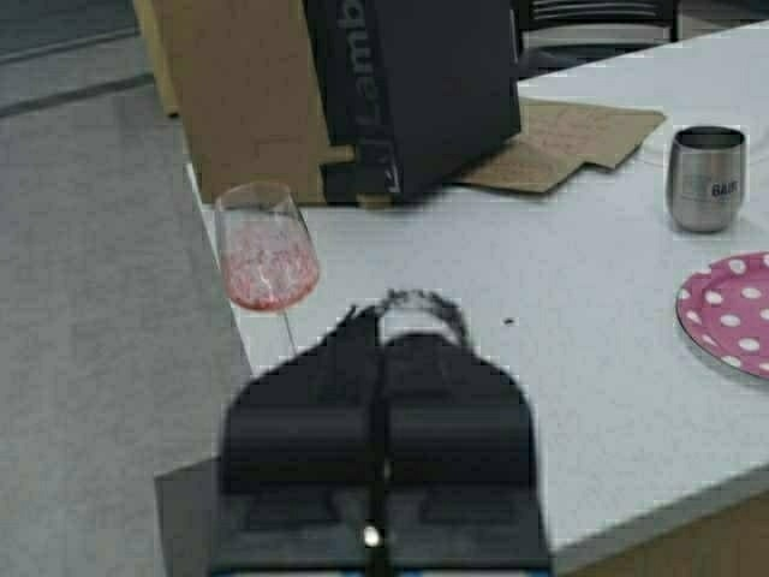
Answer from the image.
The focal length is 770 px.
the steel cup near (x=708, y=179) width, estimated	8.3 centimetres
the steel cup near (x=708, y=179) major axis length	12.3 centimetres
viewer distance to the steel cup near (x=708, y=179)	82.4 centimetres
